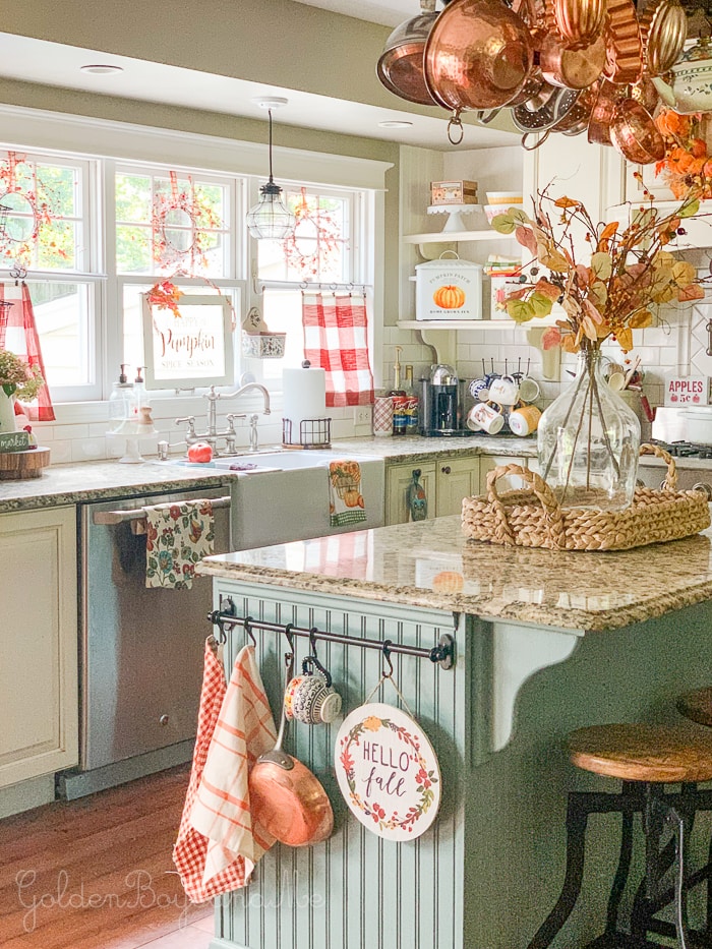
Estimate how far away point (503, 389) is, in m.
5.97
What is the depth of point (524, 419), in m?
5.88
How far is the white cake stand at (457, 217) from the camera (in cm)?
603.1
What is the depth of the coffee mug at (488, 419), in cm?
597.7
